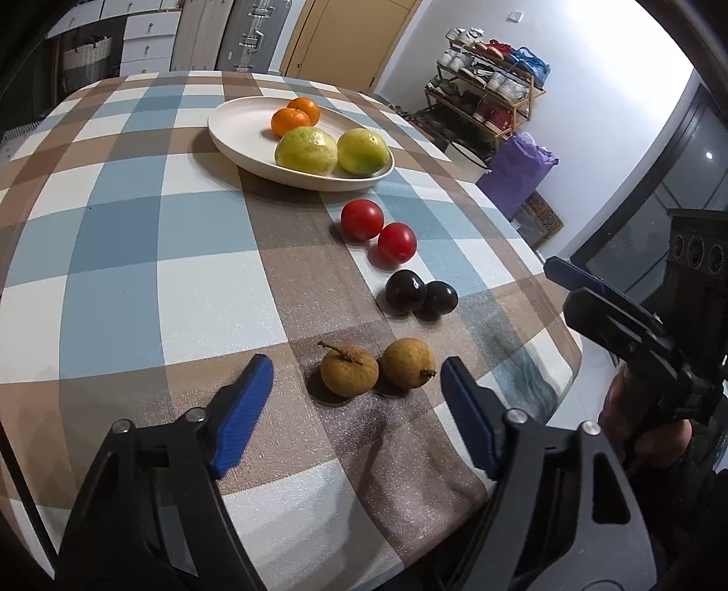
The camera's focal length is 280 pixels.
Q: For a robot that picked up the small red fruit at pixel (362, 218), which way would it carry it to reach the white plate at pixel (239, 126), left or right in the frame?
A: left
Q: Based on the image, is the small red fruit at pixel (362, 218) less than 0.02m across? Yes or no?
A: No.
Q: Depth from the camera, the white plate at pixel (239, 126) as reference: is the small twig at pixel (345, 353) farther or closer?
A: closer
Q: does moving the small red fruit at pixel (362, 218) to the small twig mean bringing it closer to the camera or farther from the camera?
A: closer
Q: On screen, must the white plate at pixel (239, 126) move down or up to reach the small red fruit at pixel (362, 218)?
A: down
